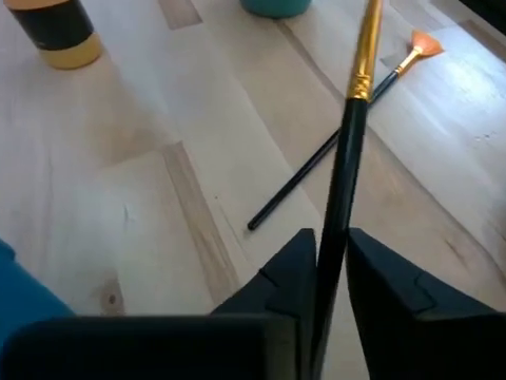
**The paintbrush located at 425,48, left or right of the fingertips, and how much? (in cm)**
Right 6.9 centimeters.

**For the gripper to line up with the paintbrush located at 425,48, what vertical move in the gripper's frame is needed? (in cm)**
Up 6.3 centimeters.

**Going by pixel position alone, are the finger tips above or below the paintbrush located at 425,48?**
Below.

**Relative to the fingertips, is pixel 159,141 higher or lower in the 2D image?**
Higher.

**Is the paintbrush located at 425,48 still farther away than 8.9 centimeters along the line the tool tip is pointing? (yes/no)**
Yes.

